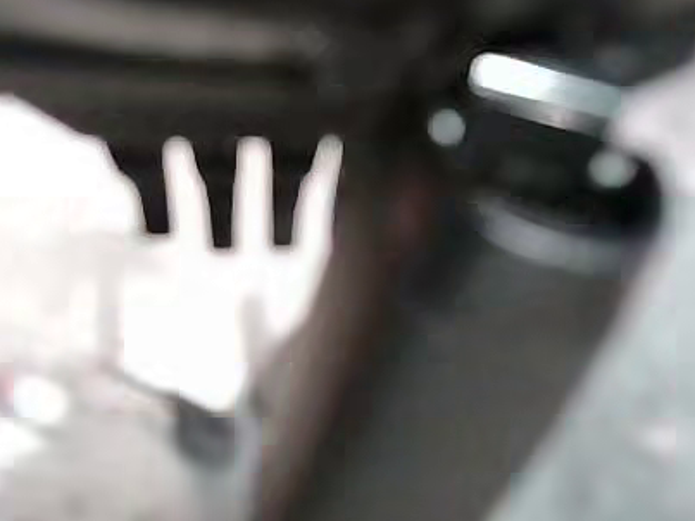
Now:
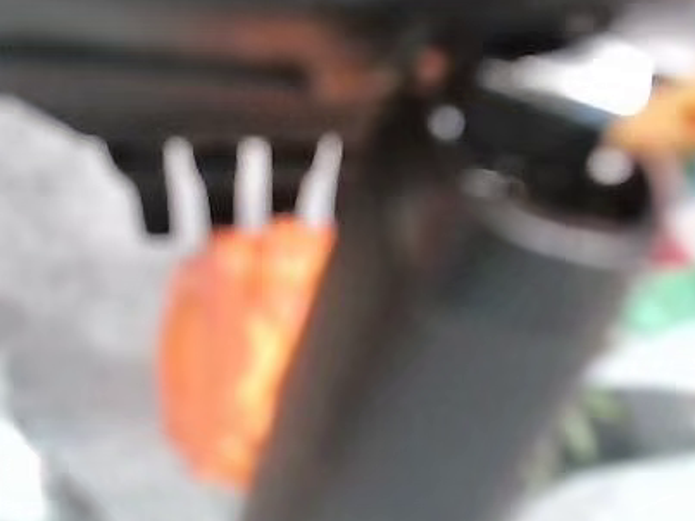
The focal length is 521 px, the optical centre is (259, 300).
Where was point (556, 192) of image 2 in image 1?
on the gripper
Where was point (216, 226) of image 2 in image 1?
on the gripper
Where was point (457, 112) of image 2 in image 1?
on the gripper
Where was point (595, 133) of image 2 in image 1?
on the gripper
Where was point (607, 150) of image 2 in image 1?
on the gripper
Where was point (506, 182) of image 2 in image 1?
on the gripper
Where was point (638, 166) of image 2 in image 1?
on the gripper
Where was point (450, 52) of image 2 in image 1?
on the gripper
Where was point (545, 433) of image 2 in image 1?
on the gripper
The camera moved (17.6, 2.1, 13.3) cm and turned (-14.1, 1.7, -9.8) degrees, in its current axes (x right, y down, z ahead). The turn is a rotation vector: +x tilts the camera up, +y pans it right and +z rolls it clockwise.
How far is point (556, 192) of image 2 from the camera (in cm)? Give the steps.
In image 1: it moves with the camera, so can't triangulate
Estimated depth ≈ 5.3 cm
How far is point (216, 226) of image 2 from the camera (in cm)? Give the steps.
In image 1: it moves with the camera, so can't triangulate
Estimated depth ≈ 15.5 cm
